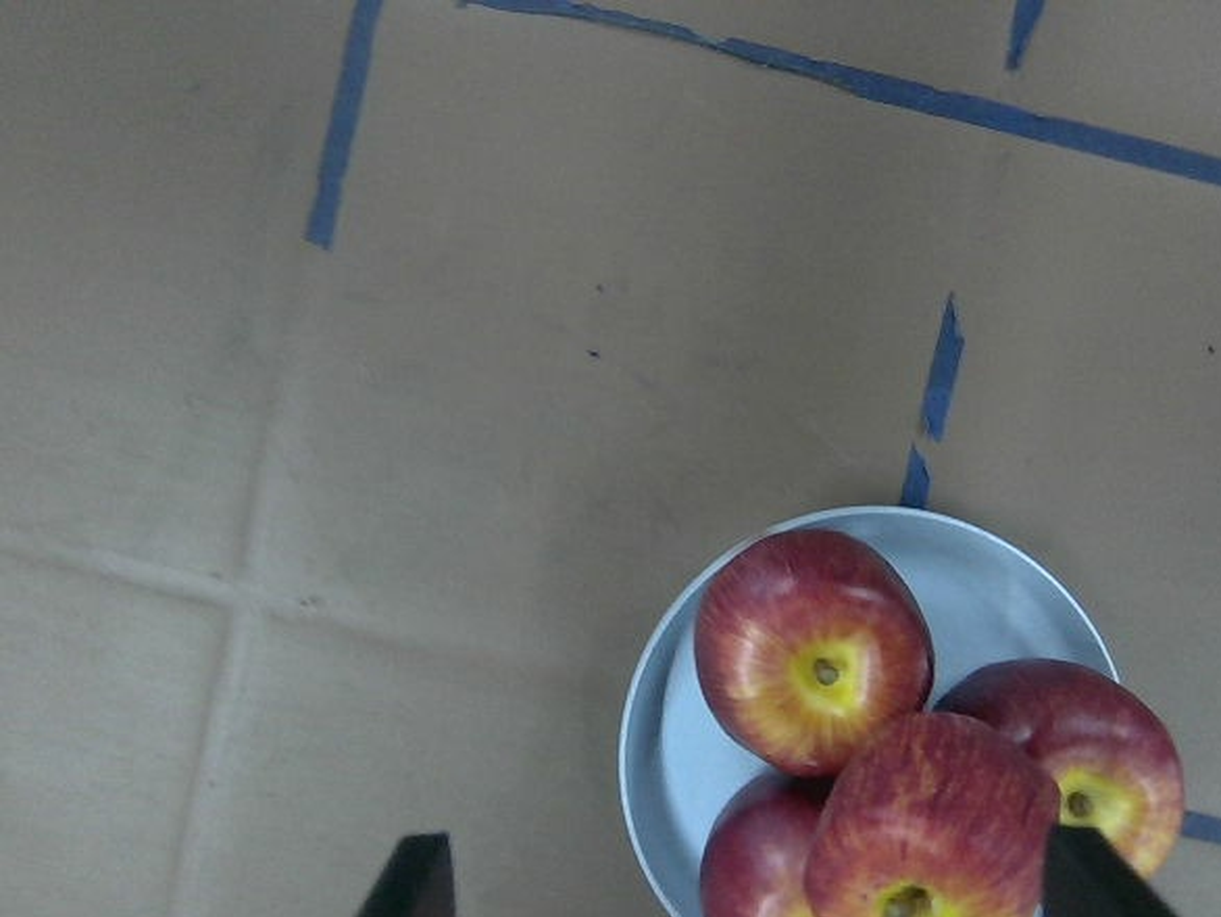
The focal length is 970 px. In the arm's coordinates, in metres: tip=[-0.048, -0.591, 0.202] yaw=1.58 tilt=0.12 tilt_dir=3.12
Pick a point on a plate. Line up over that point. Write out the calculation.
Plate: pixel (992, 605)
Spot straight below the gripper: (712, 698)
Error right in the picture ≈ 0.105 m
Error up in the picture ≈ 0.022 m
Picture right, in the arm's axes = (cos(yaw), sin(yaw)) = (cos(1.58), sin(1.58)) = (-0.009, 1.000)
Picture up, in the arm's axes = (-sin(yaw), cos(yaw)) = (-1.000, -0.009)
Move = error right · picture right + error up · picture up = 0.105 · (-0.009, 1.000) + 0.022 · (-1.000, -0.009) = (-0.023, 0.105) m
New position = tip + move = (-0.048, -0.591) + (-0.023, 0.105) = (-0.071, -0.486) m
Distance to move = √((-0.023)² + 0.105²) = 0.107 m
Lined up before the move (within 0.02 m)? 0.107 ≥ 0.02, so no
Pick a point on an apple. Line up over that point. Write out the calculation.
Apple: pixel (813, 636)
Spot straight below the gripper: (712, 698)
Error right in the picture ≈ 0.030 m
Error up in the picture ≈ 0.021 m
Picture right, in the arm's axes = (cos(yaw), sin(yaw)) = (cos(1.58), sin(1.58)) = (-0.009, 1.000)
Picture up, in the arm's axes = (-sin(yaw), cos(yaw)) = (-1.000, -0.009)
Move = error right · picture right + error up · picture up = 0.030 · (-0.009, 1.000) + 0.021 · (-1.000, -0.009) = (-0.021, 0.030) m
New position = tip + move = (-0.048, -0.591) + (-0.021, 0.030) = (-0.069, -0.561) m
Distance to move = √((-0.021)² + 0.030²) = 0.037 m
Lined up before the move (within 0.02 m)? 0.037 ≥ 0.02, so no
